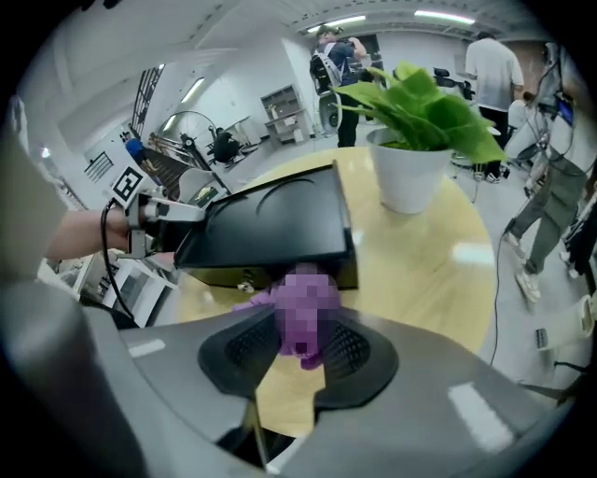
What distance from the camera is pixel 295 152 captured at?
105.16 inches

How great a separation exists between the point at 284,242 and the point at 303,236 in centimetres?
1.8

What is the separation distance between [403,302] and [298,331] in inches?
4.63

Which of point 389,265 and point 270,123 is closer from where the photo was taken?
point 389,265

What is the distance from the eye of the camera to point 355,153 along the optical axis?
1.123ft

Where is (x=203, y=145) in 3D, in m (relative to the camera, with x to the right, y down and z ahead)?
(-3.287, -3.017, 3.690)

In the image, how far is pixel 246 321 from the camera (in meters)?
0.07

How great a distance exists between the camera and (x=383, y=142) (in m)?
0.16

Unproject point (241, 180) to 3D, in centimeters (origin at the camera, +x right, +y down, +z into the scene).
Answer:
(-122.2, -109.6, 261.9)

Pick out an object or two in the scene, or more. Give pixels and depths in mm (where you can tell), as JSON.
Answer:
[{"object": "plant pot", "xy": [410, 172], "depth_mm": 121}, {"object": "small shiny metal latch", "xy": [248, 276]}]

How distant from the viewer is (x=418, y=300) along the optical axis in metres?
0.11

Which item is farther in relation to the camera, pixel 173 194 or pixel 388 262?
pixel 173 194

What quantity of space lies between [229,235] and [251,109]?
14.005ft

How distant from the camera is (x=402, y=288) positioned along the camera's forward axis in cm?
12.7

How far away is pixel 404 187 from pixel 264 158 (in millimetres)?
3565

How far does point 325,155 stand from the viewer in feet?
1.28

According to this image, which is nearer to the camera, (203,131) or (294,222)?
(294,222)

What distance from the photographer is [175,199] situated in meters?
2.96
